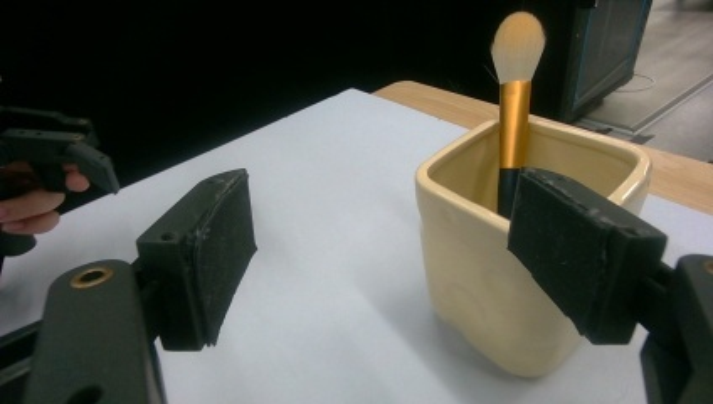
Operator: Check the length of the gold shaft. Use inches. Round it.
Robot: ~2in
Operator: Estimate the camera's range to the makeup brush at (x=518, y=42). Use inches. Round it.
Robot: ~8in
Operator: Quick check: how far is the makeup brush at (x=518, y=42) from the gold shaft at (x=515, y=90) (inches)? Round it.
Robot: ~1in
